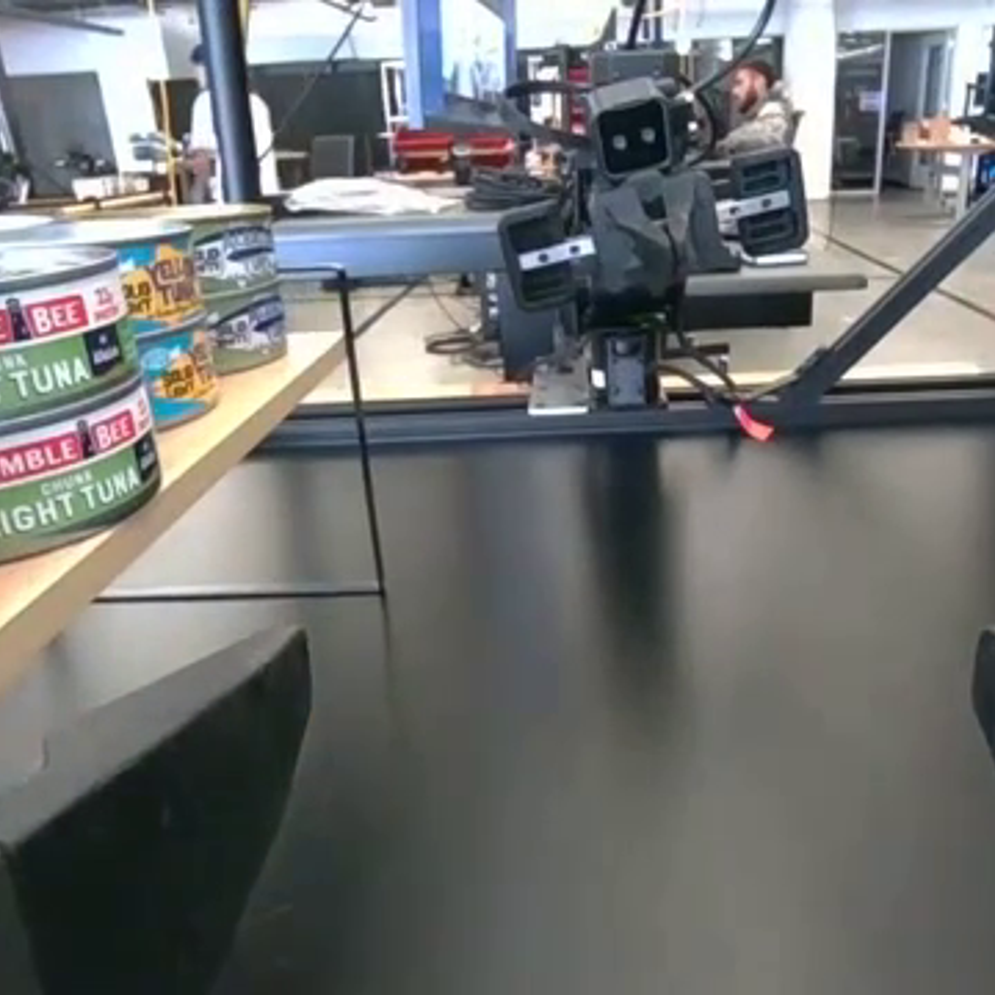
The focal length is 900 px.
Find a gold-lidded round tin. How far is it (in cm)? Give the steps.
Pixel: (20, 485)
Opposite edges: (15, 424), (48, 547)
Apparent span = sqrt((48 - 15)**2 + (547 - 424)**2) = 127 px
Actual span ~ 3.1 cm
Distance = focal length * actual span / apparent span = 900 * 3.1 / 127 = 22.0 cm
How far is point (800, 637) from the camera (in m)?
0.430
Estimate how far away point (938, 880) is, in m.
0.286
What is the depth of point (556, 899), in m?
0.287
